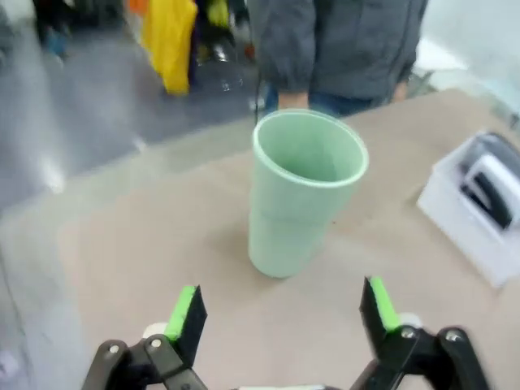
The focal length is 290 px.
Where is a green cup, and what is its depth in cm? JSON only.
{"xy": [305, 196], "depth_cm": 19.7}
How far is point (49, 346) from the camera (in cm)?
82.8
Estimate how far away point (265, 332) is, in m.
0.28
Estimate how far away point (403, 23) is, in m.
0.47
